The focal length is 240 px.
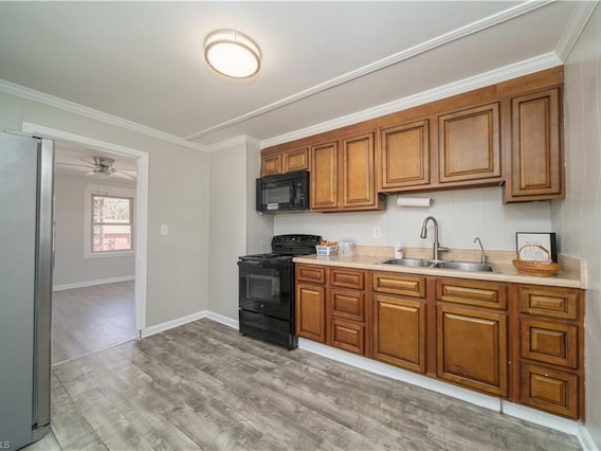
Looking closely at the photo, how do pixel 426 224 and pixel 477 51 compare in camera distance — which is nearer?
pixel 477 51

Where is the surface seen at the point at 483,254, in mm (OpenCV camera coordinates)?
(1543, 245, 2038)

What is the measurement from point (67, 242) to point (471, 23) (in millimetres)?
7093

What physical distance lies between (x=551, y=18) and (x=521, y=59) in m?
0.35

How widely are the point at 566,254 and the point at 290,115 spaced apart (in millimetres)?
2508

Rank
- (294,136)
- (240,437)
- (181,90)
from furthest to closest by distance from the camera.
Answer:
(294,136), (181,90), (240,437)

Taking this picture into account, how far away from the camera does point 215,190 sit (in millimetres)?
3466

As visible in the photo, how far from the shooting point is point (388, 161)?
2274 mm

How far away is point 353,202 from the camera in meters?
2.50

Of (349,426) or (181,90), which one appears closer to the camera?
(349,426)

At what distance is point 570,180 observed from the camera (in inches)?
58.7

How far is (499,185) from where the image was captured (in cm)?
196

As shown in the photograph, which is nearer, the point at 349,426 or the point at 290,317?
the point at 349,426

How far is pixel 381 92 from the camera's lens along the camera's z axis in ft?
6.95

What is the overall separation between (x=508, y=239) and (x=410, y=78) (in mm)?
1531

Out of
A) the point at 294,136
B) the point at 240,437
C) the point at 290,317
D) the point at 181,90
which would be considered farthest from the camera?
the point at 294,136

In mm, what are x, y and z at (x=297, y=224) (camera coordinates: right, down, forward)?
(-34, -8, 3270)

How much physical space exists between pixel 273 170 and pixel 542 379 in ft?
9.70

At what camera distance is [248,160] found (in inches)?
123

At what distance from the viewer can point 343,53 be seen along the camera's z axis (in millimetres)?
1648

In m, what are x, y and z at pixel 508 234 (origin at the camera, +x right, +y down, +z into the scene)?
(1.71, 0.07, 1.98)

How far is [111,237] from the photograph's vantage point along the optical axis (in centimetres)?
593

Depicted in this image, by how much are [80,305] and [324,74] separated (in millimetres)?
4977
